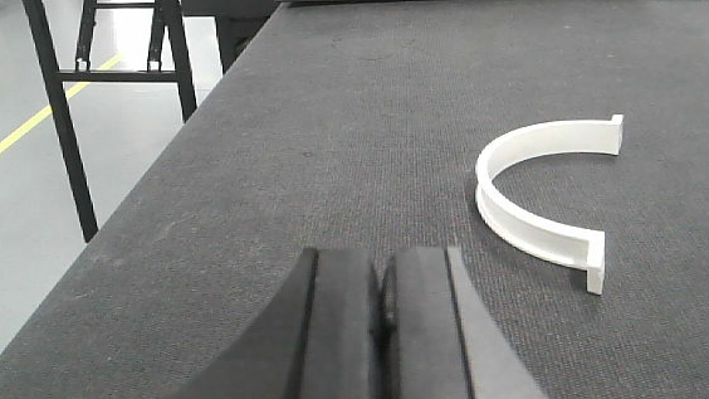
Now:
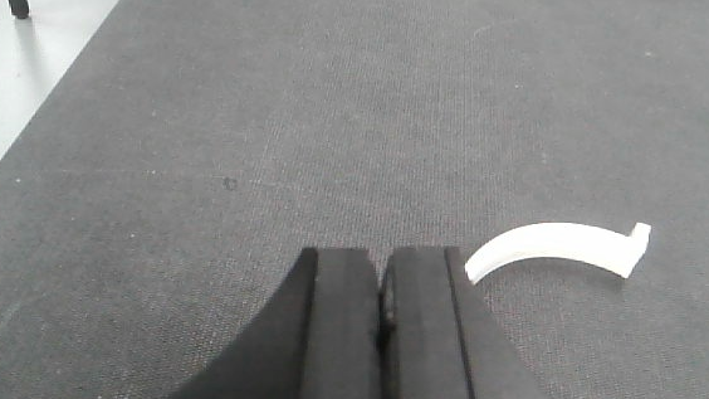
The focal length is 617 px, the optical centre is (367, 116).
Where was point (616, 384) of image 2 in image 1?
[619, 199]
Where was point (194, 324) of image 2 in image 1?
[298, 212]
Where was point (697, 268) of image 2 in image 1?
[672, 144]
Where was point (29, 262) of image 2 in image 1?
[177, 204]
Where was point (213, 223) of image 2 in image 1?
[300, 171]
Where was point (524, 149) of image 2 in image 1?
[522, 110]
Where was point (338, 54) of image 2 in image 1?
[371, 90]
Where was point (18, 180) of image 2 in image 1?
[159, 175]
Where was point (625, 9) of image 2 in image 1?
[586, 39]
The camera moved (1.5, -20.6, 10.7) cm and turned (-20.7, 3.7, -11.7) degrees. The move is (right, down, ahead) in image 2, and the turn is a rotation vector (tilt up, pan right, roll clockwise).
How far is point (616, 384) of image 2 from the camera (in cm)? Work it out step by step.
In image 1: (619, 199)
Lens distortion: small
Without the rotation = (619, 199) rotated by (20.7, -3.7, 11.7) degrees = (575, 21)
Parallax in y = 21 - 384 = -363 px
Pixels from centre = 21 - 116 = -95 px
Depth = (focal length × move down - pixels from centre × move ahead) / parallax = (617 × (-20.6) - (-95) × 10.7) / (-363) = (-12710.2 - (-1016.5)) / (-363) = -11693.7 / (-363) = 32.2 cm
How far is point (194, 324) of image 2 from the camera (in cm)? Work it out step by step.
In image 1: (298, 212)
Lens distortion: small
Without the rotation = (298, 212) rotated by (20.7, -3.7, 11.7) degrees = (261, -33)
Parallax in y = -33 - 324 = -357 px
Pixels from centre = -33 - 116 = -149 px
Depth = (focal length × move down - pixels from centre × move ahead) / parallax = (617 × (-20.6) - (-149) × 10.7) / (-357) = (-12710.2 - (-1594.3)) / (-357) = -11115.9 / (-357) = 31.1 cm
